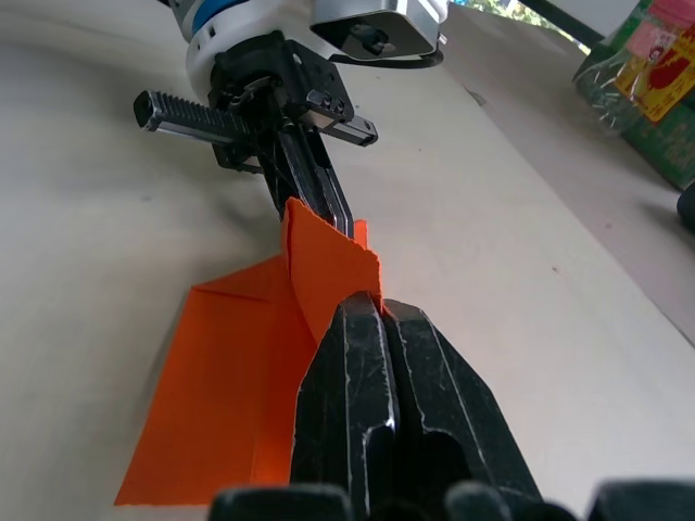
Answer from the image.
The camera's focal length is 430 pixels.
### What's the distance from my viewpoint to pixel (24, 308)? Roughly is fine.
139 mm.

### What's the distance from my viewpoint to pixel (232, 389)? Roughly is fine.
139 mm.

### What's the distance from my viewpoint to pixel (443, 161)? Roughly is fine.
285 mm.

